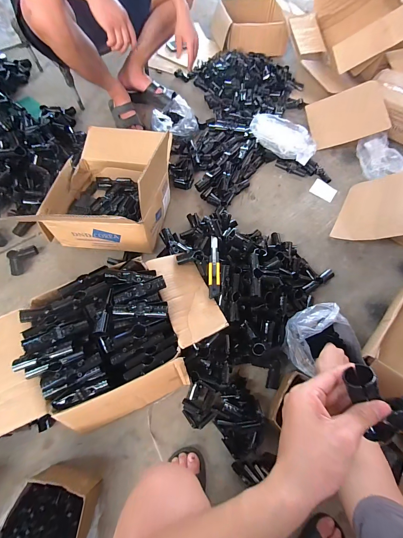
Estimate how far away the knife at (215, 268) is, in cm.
73.9
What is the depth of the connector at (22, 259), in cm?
82.8
